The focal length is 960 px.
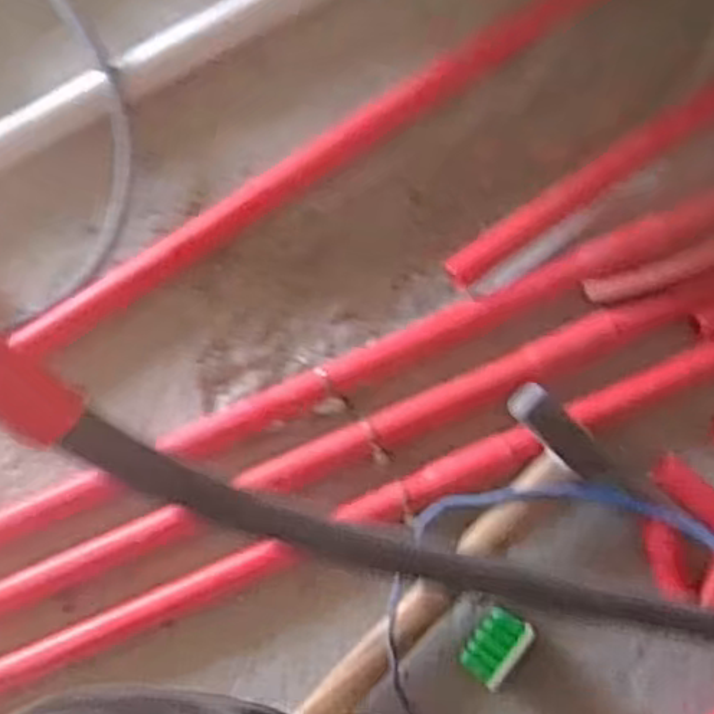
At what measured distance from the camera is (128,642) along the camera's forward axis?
1.955ft

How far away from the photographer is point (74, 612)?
597mm

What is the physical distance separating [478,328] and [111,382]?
0.237 m

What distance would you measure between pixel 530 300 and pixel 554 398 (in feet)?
0.207

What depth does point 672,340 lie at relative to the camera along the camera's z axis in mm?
577

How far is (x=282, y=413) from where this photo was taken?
596 mm

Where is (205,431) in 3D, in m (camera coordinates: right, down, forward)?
(-0.095, 0.046, 0.595)

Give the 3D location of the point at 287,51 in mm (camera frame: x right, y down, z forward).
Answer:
(-44, -194, 626)

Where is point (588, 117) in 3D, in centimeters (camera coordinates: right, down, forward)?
(15.0, -15.5, 63.1)

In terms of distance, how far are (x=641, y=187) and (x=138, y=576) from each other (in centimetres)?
39.7

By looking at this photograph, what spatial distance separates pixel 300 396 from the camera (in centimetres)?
59.5

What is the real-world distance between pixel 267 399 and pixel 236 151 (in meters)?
0.161

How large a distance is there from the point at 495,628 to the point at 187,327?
26.7cm

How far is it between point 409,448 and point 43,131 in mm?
302

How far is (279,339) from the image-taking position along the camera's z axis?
617mm

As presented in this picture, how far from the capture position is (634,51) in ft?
2.066

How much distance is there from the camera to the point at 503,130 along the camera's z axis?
0.633 meters

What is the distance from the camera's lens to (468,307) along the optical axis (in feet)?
1.981
